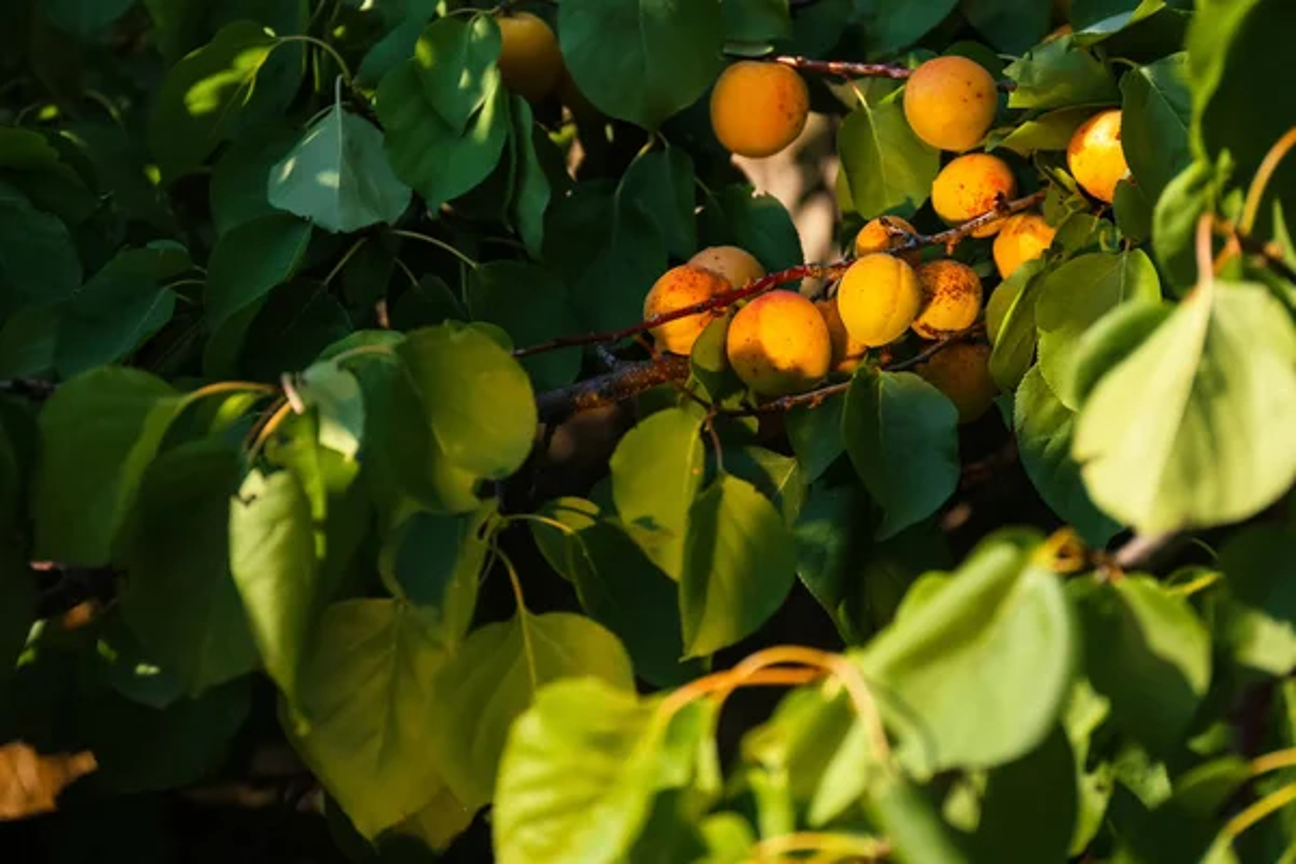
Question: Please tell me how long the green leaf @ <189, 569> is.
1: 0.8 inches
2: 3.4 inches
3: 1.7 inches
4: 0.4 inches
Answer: 2

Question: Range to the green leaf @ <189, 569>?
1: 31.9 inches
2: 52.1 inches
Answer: 1

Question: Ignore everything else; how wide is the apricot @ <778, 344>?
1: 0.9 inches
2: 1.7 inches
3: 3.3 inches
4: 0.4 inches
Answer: 2

